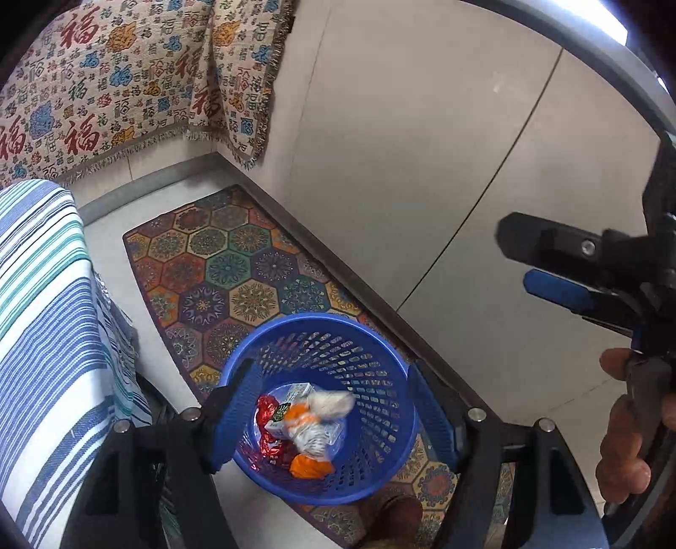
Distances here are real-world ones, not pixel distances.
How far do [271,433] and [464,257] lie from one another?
470mm

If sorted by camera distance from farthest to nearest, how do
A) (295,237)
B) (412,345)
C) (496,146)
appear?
(295,237)
(412,345)
(496,146)

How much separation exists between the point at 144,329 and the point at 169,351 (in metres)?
0.095

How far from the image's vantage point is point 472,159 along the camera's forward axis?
0.308 meters

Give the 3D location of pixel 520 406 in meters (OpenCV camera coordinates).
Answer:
(0.417, 0.258, 0.424)

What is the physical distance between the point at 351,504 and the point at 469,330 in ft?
1.466

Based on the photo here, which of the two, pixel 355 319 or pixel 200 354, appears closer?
pixel 200 354

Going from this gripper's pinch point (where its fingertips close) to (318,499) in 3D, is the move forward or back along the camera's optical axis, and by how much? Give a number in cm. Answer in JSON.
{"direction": "forward", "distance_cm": 8.4}

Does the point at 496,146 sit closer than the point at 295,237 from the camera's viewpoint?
Yes

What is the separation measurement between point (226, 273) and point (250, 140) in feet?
1.240

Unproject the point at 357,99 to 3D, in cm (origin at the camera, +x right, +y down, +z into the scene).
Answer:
(4.4, -35.2, 37.8)

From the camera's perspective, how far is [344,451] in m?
0.422

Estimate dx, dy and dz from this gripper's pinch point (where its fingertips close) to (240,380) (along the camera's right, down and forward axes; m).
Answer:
(-0.036, 0.001, -0.038)

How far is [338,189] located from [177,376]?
1.781 feet

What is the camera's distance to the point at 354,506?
413 mm

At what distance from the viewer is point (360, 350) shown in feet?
1.298

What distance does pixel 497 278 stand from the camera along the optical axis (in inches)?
14.51

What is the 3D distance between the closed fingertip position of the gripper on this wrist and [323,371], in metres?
0.365

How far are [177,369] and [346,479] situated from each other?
42.1cm

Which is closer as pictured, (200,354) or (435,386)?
(435,386)

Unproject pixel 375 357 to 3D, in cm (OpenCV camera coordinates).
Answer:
(6.4, 10.0, 38.0)

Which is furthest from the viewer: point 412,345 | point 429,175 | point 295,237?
point 295,237

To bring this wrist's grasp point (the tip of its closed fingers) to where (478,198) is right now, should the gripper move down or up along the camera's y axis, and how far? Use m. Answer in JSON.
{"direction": "up", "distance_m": 0.176}

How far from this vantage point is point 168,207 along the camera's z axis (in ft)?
2.445

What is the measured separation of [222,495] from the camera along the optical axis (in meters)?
0.375

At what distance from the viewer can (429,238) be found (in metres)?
0.435

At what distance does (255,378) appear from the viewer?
107 millimetres
